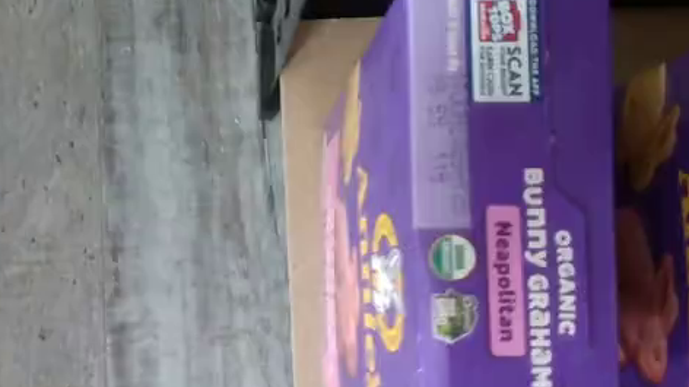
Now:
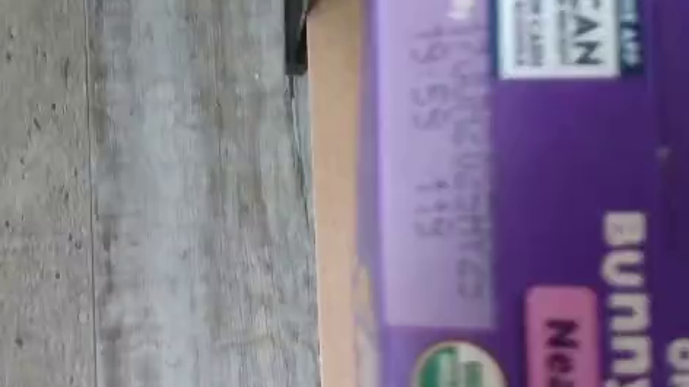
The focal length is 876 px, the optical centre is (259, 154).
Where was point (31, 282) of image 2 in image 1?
[52, 288]
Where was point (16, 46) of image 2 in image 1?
[42, 95]
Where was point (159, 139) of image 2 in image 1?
[158, 171]
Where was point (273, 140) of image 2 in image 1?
[250, 172]
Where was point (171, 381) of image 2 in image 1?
[168, 368]
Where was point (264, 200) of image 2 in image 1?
[243, 220]
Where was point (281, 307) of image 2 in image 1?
[256, 306]
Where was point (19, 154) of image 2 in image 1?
[44, 183]
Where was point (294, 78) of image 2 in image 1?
[265, 122]
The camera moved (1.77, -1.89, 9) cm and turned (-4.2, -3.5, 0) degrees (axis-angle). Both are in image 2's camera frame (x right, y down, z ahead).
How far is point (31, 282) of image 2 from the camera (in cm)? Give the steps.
In image 1: (52, 288)
Lens distortion: small
Without the rotation = (52, 288) rotated by (4.2, 3.5, 0) degrees = (109, 222)
Parallax in x = 109 - 31 = 78 px
Pixels from centre = 109 - 259 = -150 px
Depth = (focal length × move right - pixels from centre × move ahead) / parallax = (876 × 1.77 - (-150) × 9) / 78 = (1550.52 - (-1350)) / 78 = 2900.52 / 78 = 37.2 cm
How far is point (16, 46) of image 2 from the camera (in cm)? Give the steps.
In image 1: (42, 95)
Lens distortion: small
Without the rotation = (42, 95) rotated by (4.2, 3.5, 0) degrees = (97, 31)
Parallax in x = 97 - 16 = 81 px
Pixels from centre = 97 - 259 = -162 px
Depth = (focal length × move right - pixels from centre × move ahead) / parallax = (876 × 1.77 - (-162) × 9) / 81 = (1550.52 - (-1458)) / 81 = 3008.52 / 81 = 37.1 cm
